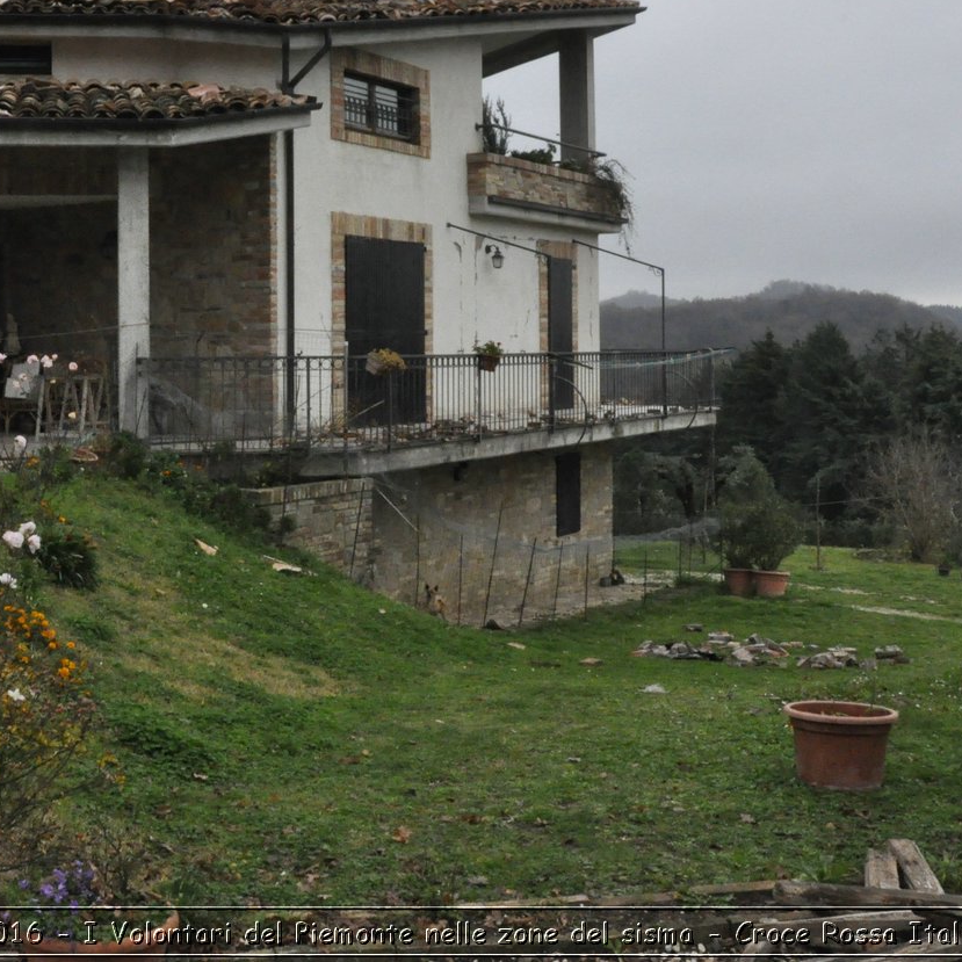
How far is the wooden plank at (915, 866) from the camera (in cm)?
554.7
